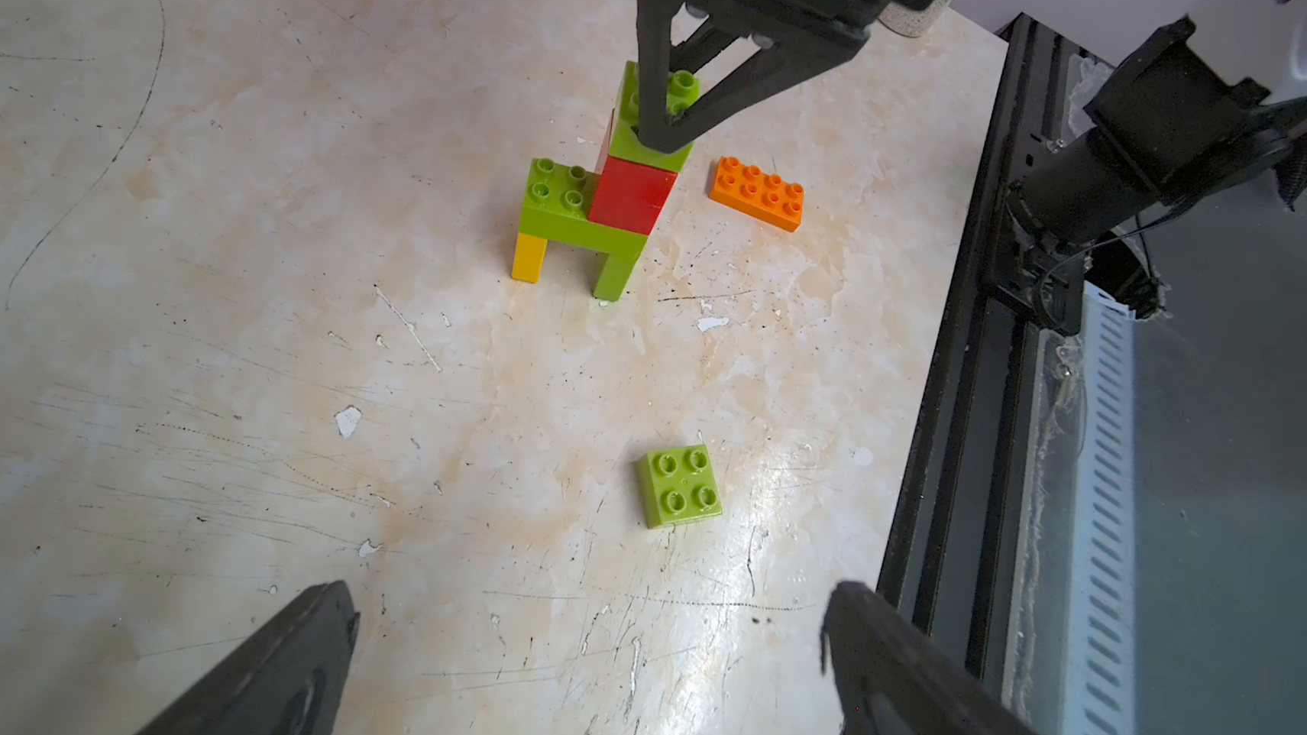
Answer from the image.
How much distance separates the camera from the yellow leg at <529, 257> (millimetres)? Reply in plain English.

The camera sees the yellow leg at <529, 257> at a depth of 276 millimetres.

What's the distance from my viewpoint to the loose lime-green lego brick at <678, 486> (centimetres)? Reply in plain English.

The loose lime-green lego brick at <678, 486> appears at a camera distance of 24.1 centimetres.

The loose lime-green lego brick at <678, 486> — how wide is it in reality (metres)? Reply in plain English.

A gripper closing on the loose lime-green lego brick at <678, 486> needs an opening of about 0.036 metres.

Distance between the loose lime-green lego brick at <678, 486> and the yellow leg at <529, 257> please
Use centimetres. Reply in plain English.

A straight line from the loose lime-green lego brick at <678, 486> to the yellow leg at <529, 257> would be 13.3 centimetres long.

